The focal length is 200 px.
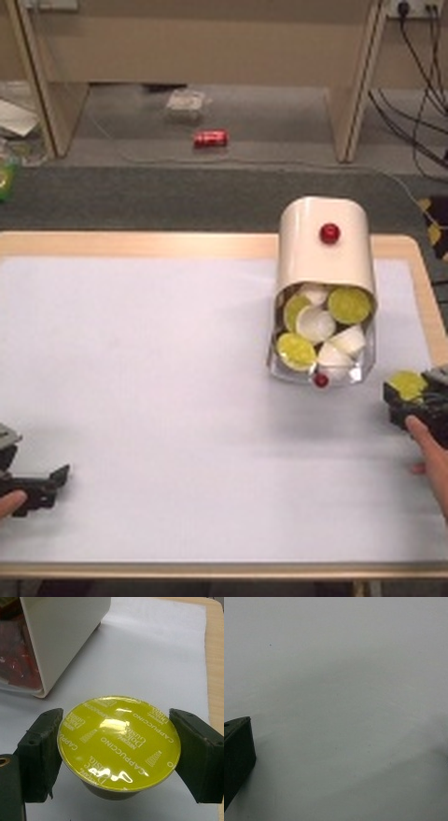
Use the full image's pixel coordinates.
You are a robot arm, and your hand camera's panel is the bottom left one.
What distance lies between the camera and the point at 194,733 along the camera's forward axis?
8.1cm

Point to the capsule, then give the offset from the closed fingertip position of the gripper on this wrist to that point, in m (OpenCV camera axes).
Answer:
(118, 741), offset (0.003, 0.005, -0.027)

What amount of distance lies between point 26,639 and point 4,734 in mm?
79

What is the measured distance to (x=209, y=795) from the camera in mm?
76

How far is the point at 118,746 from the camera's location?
0.084 metres

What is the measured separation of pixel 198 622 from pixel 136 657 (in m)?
0.125

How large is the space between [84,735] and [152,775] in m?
0.032

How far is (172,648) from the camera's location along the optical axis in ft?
0.788

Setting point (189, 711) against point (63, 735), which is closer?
point (63, 735)

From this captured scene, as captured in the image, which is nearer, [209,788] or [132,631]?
[209,788]

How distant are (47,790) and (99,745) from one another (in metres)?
0.026

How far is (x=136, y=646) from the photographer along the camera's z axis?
237mm

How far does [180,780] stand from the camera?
14.3 cm

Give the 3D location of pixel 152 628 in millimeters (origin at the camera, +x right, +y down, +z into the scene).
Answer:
(52, -104, 266)

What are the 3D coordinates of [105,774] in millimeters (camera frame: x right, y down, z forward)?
(-2, 24, 75)

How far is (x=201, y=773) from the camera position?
0.076 m

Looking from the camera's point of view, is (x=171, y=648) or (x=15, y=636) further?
(x=171, y=648)

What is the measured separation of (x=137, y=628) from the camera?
0.862 feet
